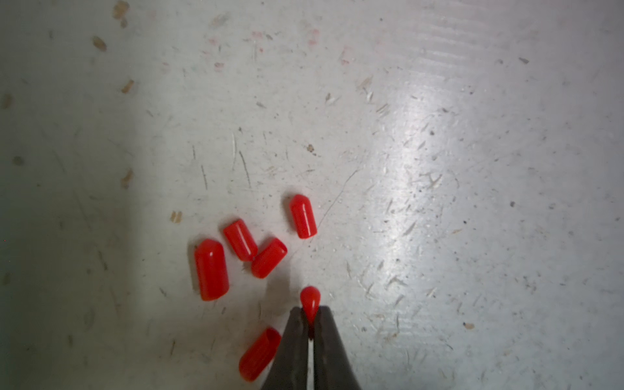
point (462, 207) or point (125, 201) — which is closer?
point (125, 201)

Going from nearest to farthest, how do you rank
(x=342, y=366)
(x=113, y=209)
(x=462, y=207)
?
(x=342, y=366) → (x=113, y=209) → (x=462, y=207)

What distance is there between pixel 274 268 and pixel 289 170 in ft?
0.139

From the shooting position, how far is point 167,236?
9.5cm

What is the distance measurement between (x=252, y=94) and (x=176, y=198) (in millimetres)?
53

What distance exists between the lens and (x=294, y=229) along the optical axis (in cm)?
10.2

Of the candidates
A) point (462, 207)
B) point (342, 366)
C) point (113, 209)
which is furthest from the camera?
point (462, 207)

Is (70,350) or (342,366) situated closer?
(342,366)

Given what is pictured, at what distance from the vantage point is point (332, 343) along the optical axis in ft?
0.237

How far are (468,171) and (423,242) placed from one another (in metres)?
0.040

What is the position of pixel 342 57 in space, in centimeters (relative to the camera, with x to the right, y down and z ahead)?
(1.4, -5.5, 9.3)

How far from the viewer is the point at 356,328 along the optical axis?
114mm

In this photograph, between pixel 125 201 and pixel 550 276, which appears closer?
pixel 125 201

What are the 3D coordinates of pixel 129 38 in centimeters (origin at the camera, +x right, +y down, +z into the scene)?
(-6.9, -5.6, 8.3)

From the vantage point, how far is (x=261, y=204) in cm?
9.8

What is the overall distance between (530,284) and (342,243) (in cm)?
11.5

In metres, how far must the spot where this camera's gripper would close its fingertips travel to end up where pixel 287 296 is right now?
0.016

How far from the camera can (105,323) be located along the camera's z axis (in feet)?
0.321

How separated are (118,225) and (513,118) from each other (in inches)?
7.44

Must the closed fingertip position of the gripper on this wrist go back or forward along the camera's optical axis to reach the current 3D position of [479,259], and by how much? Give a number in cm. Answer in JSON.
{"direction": "forward", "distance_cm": 2.2}

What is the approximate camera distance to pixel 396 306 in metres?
0.115

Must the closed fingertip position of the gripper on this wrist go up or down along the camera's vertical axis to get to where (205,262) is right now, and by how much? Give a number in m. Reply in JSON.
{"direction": "up", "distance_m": 0.023}

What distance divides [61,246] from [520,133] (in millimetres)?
216

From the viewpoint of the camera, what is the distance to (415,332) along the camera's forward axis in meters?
0.119

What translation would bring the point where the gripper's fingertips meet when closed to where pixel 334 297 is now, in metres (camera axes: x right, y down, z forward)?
(0.012, -0.001, 0.015)

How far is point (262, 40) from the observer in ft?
0.291

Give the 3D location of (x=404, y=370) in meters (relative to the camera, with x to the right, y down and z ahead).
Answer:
(0.053, 0.093, 0.122)
